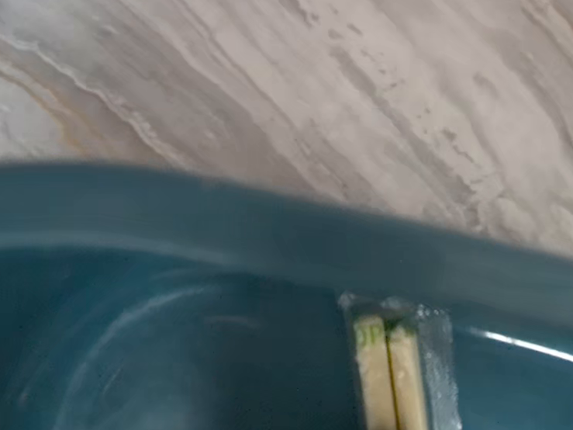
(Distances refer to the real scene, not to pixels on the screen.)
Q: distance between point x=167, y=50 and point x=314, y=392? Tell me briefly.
Roughly 67 mm in a straight line.
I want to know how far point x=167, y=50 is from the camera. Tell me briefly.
Approximately 103 mm.
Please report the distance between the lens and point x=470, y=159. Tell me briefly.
99 mm, roughly.
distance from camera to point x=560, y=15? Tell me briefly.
I'd say 96 mm.
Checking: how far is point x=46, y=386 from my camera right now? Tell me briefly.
Looks like 109 mm.
